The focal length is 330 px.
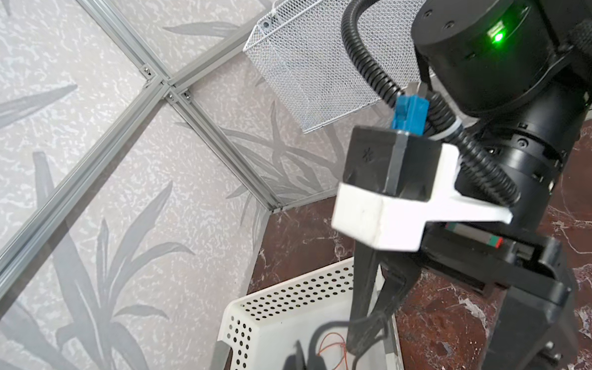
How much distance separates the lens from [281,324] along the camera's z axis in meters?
0.614

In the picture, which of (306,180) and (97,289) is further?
(306,180)

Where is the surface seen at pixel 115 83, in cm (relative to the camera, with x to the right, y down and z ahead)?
(-34.3, -18.1, 64.8)

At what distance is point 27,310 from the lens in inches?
18.05

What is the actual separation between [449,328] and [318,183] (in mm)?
477

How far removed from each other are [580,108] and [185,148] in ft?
2.276

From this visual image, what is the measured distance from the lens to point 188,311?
65.6 cm

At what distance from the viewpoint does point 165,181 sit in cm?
68.9

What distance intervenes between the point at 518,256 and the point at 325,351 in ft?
1.414

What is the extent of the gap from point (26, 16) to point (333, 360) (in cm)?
70.3

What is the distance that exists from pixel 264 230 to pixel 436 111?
71.1cm

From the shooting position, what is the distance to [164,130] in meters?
0.714

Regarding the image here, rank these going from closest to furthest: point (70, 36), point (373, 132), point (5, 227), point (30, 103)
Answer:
point (373, 132) → point (5, 227) → point (30, 103) → point (70, 36)

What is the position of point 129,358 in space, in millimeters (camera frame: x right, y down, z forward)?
(-266, 260, 547)

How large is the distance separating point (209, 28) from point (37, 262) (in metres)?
0.458

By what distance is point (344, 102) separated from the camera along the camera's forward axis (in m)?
0.580

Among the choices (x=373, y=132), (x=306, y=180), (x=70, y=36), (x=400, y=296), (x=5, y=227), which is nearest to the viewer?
(x=373, y=132)

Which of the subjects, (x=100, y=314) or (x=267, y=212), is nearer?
(x=100, y=314)

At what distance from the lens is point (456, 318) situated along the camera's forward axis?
45.5 cm

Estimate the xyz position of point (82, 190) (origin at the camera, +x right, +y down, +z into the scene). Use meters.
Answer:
(-0.320, 0.008, 0.513)

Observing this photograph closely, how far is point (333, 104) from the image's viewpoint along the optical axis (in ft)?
1.955

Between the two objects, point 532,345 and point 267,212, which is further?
point 267,212

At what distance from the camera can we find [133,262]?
1.953ft
